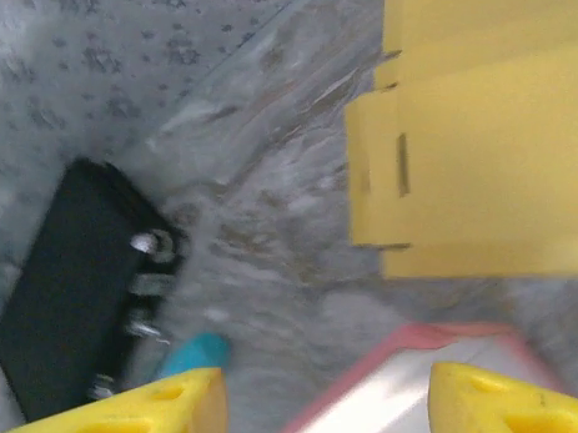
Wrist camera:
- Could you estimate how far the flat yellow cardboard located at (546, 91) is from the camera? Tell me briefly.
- The depth of the flat yellow cardboard located at (546, 91) is 32.5 cm.
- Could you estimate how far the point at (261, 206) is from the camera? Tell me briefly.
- The depth of the point at (261, 206) is 50.6 cm.
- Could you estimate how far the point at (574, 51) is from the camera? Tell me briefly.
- The depth of the point at (574, 51) is 31.5 cm.
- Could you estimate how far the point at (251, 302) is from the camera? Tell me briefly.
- The depth of the point at (251, 302) is 49.7 cm.
